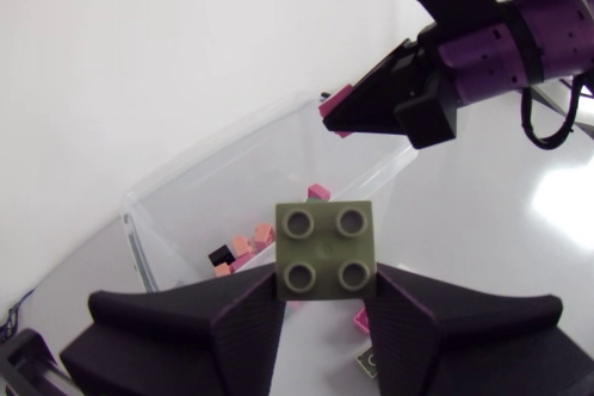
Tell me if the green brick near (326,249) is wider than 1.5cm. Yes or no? yes
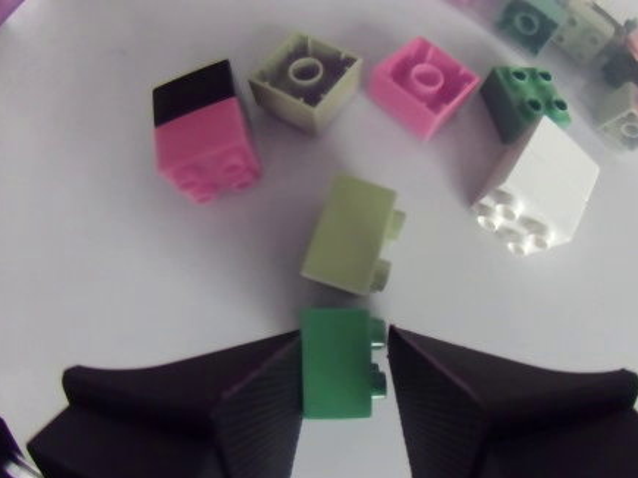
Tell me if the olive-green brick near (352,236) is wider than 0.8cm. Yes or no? yes
